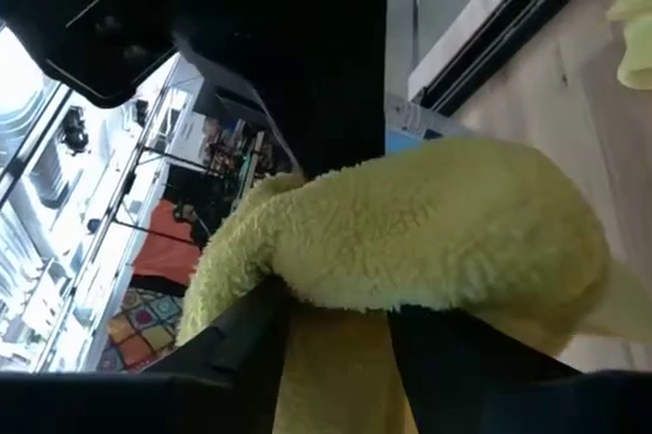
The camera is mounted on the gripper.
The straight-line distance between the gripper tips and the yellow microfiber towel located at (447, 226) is 3.8 cm.
